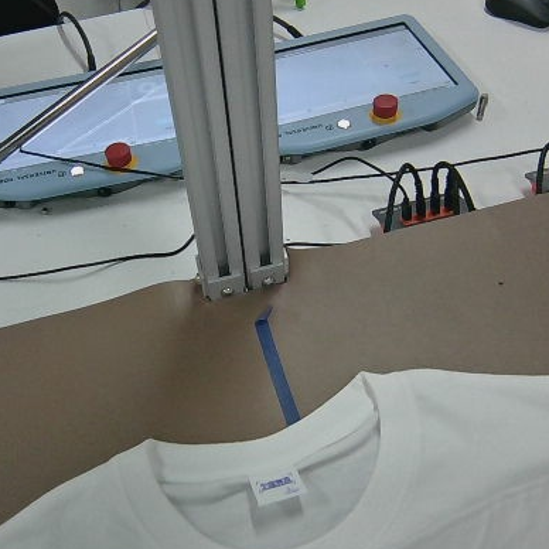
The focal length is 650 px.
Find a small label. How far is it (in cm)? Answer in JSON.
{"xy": [283, 486], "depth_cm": 40.0}
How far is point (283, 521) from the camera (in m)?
0.394
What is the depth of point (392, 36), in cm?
87.8
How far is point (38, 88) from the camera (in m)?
0.864
